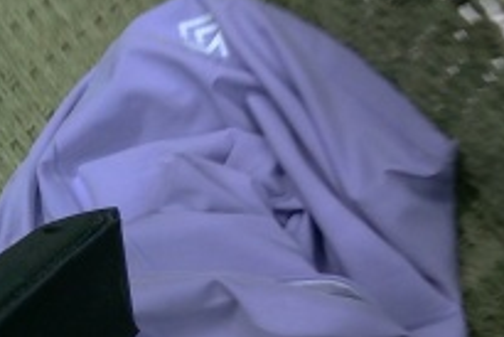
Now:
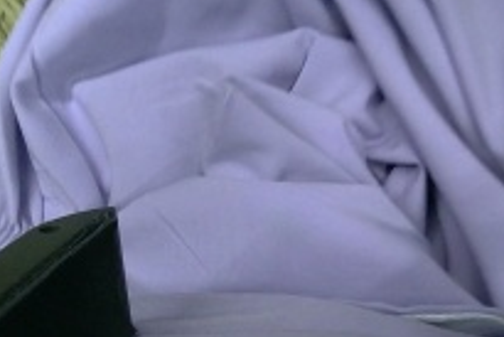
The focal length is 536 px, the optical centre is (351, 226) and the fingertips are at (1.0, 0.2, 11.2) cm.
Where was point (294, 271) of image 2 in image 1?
[212, 265]
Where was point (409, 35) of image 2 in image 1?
[295, 128]
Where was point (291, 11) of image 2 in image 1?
[223, 117]
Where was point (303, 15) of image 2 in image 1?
[231, 120]
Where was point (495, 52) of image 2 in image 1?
[352, 139]
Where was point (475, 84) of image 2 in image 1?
[336, 156]
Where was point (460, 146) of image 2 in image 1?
[329, 194]
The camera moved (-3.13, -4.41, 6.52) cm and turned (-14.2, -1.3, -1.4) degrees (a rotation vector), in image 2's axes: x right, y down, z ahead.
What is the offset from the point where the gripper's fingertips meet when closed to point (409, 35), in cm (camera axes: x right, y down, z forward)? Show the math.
Match in image 1: (295, 128)
Lens distortion: small
Without the rotation = (295, 128) rotated by (14.2, 1.3, 1.4) degrees = (308, -20)
Shift in x = 308 - 409 = -101 px
Pixels from centre = 308 - 351 = -43 px
Depth = (focal length · move right - pixels from centre · move ahead) / shift = (536 · (-3.13) - (-43) · 6.52) / (-101) = (-1677.68 - (-280.36)) / (-101) = -1397.32 / (-101) = 13.8 cm
Right of the camera = (x - centre x) · depth / focal length = (409 - 351) · 13.8 / 536 = 1.5 cm
Down from the camera = (y - centre y) · depth / focal length = (35 - 226) · 13.8 / 536 = -4.9 cm
Offset = (right, down, depth) - fingertips = (1.5, -4.9, 13.8) - (1.0, 0.2, 11.2) = (0.5, -5.1, 2.6) cm
Between the fingers? no
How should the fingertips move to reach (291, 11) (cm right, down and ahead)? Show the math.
Match in image 1: (223, 117)
Lens distortion: small
Without the rotation = (223, 117) rotated by (14.2, 1.3, 1.4) degrees = (230, -34)
Shift in x = 230 - 291 = -61 px
Pixels from centre = 230 - 351 = -121 px
Depth = (focal length · move right - pixels from centre · move ahead) / shift = (536 · (-3.13) - (-121) · 6.52) / (-61) = (-1677.68 - (-788.92)) / (-61) = -888.76 / (-61) = 14.6 cm
Right of the camera = (x - centre x) · depth / focal length = (291 - 351) · 14.6 / 536 = -1.6 cm
Down from the camera = (y - centre y) · depth / focal length = (11 - 226) · 14.6 / 536 = -5.9 cm
Offset = (right, down, depth) - fingertips = (-1.6, -5.9, 14.6) - (1.0, 0.2, 11.2) = (-2.6, -6.1, 3.4) cm
Between the fingers? no
